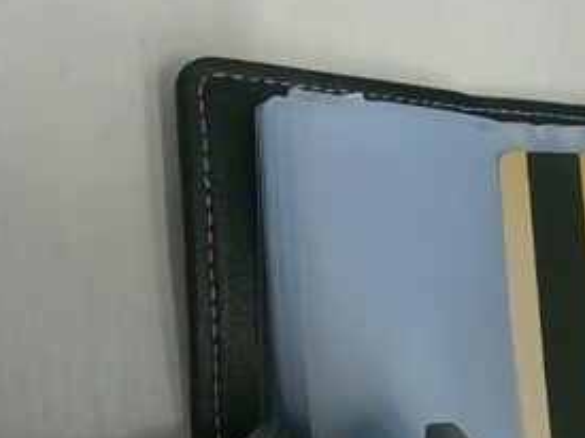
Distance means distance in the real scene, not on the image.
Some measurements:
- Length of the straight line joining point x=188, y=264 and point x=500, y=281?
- 2.3 in.
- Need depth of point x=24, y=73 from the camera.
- 5.5 in.
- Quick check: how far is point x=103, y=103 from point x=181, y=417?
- 1.9 in.
